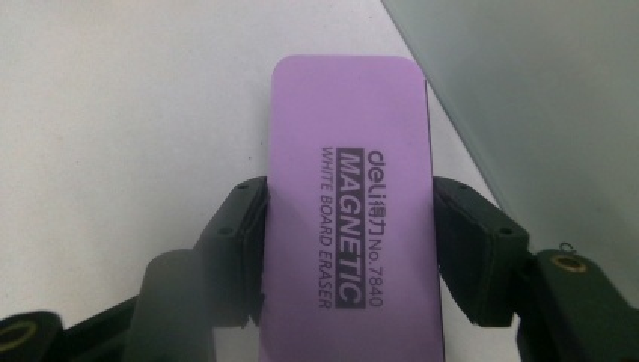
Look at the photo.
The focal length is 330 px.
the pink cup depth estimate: Pink cup not found.
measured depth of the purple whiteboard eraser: 8.2 centimetres.
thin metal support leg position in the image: Not in this picture.
